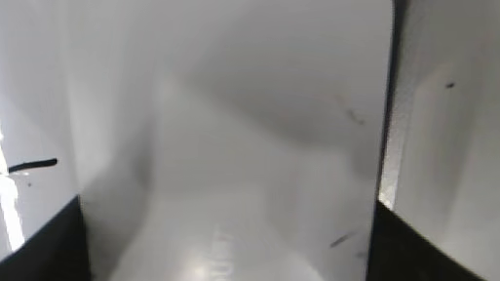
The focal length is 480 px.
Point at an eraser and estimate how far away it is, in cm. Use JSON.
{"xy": [227, 150], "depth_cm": 9.1}
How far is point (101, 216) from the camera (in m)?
0.099
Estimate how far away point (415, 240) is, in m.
0.091
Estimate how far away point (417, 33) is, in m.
0.125
